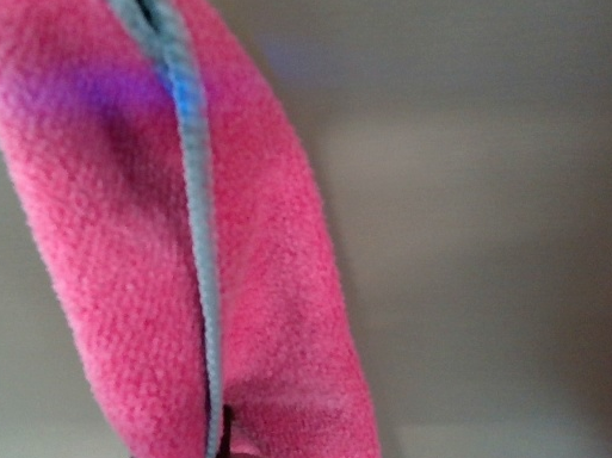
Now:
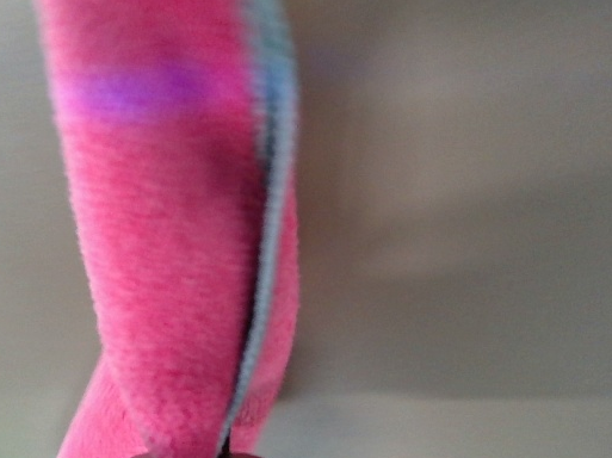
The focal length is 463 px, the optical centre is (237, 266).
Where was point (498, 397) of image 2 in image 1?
[55, 422]
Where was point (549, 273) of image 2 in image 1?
[36, 318]
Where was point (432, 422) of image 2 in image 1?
[19, 445]
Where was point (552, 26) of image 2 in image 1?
out of view
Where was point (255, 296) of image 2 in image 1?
moved
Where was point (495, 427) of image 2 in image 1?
[67, 449]
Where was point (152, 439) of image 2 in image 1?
moved
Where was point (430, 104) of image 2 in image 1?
out of view
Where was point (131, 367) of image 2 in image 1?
moved
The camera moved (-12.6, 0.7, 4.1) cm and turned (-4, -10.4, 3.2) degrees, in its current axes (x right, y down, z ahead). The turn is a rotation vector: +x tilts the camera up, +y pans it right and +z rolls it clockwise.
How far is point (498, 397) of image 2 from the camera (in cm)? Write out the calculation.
Match in image 1: (55, 422)
Lens distortion: small
Without the rotation = (55, 422) rotated by (4, 10.4, -3.2) degrees = (156, 387)
Disparity in x = 156 − 498 = -342 px
Pixels from centre = 156 − 237 = -81 px
Depth = (focal length × move right − pixels from centre × move ahead) ÷ disparity = (463 × (-12.6) − (-81) × 4.1) ÷ (-342) = (-5833.8 − (-332.1)) ÷ (-342) = -5501.7 ÷ (-342) = 16.1 cm
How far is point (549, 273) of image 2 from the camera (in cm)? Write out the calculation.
Match in image 1: (36, 318)
Lens distortion: small
Without the rotation = (36, 318) rotated by (4, 10.4, -3.2) degrees = (132, 292)
Disparity in x = 132 − 549 = -417 px
Pixels from centre = 132 − 237 = -105 px
Depth = (focal length × move right − pixels from centre × move ahead) ÷ disparity = (463 × (-12.6) − (-105) × 4.1) ÷ (-417) = (-5833.8 − (-430.5)) ÷ (-417) = -5403.3 ÷ (-417) = 13.0 cm
